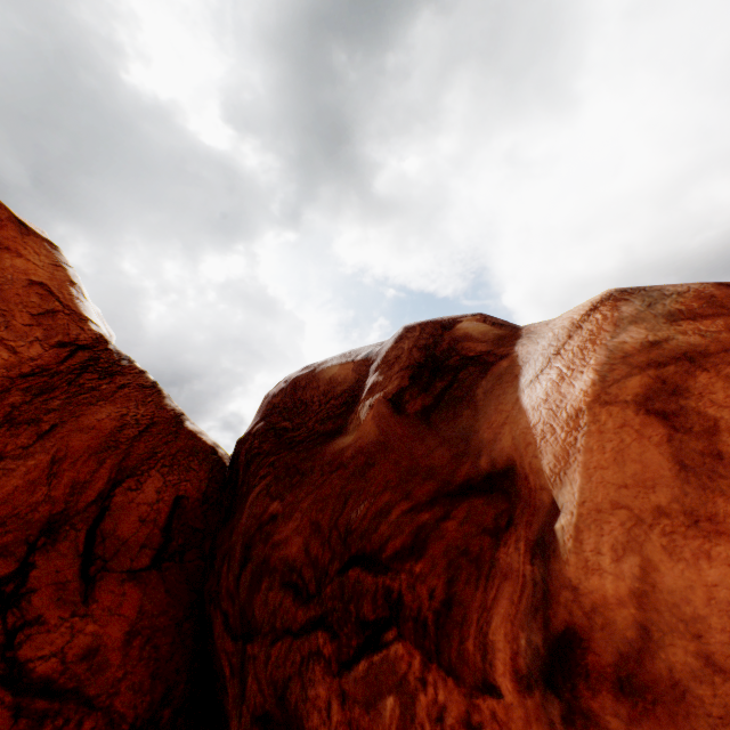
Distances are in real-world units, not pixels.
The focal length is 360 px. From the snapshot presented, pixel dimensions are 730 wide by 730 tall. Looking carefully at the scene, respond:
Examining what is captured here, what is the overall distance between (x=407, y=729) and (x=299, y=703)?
7.53 feet

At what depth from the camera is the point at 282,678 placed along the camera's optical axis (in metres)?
5.93

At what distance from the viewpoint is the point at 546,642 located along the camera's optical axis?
3424mm

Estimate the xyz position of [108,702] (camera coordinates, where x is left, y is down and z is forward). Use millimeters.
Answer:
(5207, 6854, 7422)

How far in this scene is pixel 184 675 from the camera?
883 cm

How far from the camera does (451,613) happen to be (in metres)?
4.40

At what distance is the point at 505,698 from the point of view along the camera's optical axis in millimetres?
3488

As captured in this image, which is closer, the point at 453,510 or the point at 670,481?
the point at 670,481

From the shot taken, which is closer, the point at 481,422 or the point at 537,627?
the point at 537,627

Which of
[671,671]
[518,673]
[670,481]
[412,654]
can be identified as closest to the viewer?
[671,671]

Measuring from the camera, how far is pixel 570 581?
3.48 metres

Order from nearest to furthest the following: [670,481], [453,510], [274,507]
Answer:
[670,481], [453,510], [274,507]

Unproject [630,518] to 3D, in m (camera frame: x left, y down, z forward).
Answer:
(-2.42, 1.40, 3.33)

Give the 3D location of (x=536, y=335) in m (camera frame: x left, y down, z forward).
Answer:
(-3.10, -0.53, 6.60)

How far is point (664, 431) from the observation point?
3477 millimetres

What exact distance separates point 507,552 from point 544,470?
3.59 feet

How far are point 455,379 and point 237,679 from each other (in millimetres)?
7502

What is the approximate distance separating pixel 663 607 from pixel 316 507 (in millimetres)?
5657

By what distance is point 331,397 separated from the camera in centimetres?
1136

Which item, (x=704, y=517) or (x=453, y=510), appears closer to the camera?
(x=704, y=517)

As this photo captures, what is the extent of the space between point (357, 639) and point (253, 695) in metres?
3.19

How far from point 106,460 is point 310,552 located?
6690 mm

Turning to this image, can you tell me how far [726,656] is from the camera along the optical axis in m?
2.56
